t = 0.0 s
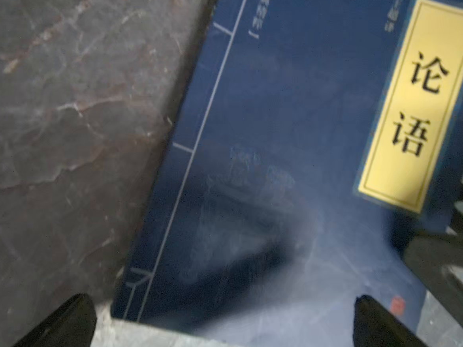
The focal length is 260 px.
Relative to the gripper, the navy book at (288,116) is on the right.
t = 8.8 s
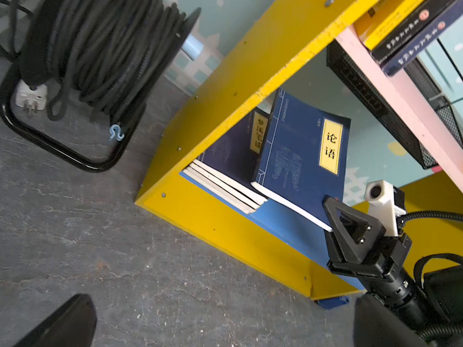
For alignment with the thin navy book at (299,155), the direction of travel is right.
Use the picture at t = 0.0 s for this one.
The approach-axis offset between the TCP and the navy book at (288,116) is 5 centimetres.
